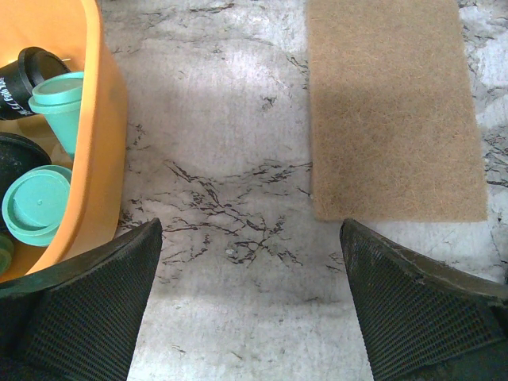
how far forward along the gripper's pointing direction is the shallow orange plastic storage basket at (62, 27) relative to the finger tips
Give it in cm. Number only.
10.0
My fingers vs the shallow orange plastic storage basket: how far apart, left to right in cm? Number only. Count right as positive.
-10.3
